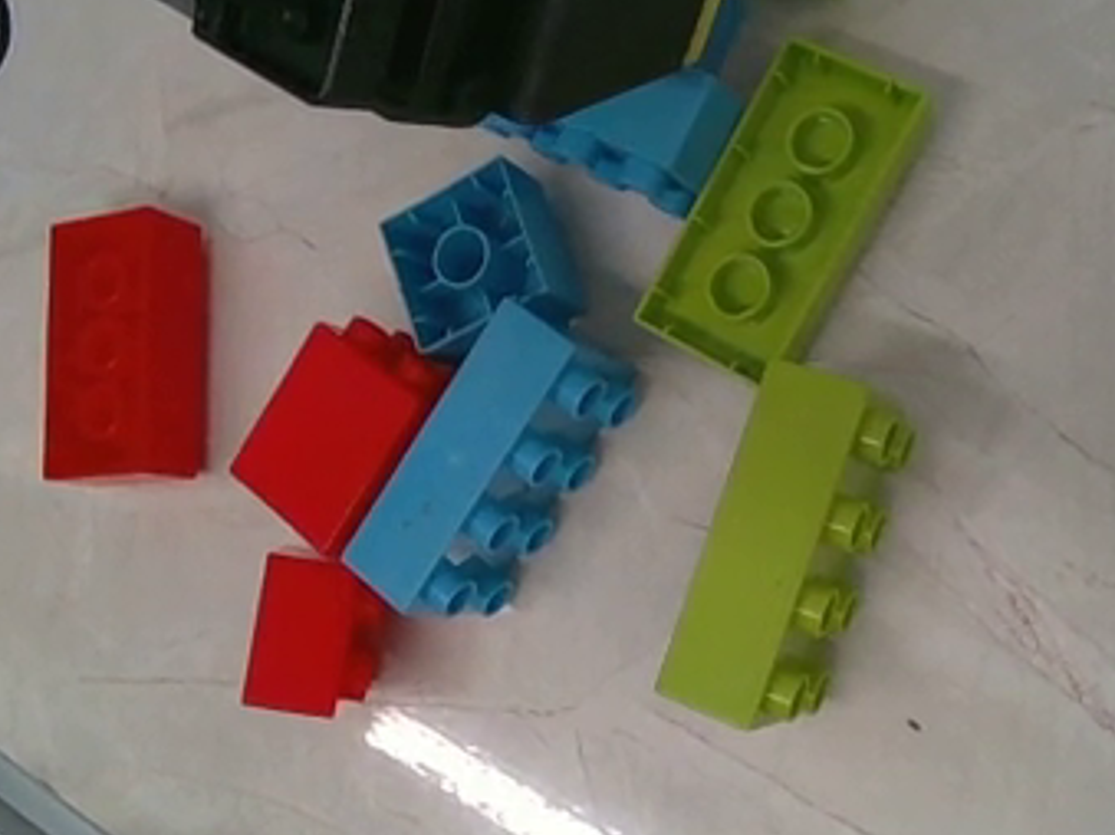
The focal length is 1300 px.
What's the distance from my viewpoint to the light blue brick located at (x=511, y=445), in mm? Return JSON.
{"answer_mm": 248}

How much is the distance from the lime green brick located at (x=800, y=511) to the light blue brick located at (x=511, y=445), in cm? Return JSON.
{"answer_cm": 5.8}

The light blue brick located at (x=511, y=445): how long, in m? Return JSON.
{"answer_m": 0.062}

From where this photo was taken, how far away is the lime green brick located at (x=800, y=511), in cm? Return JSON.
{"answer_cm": 22.3}

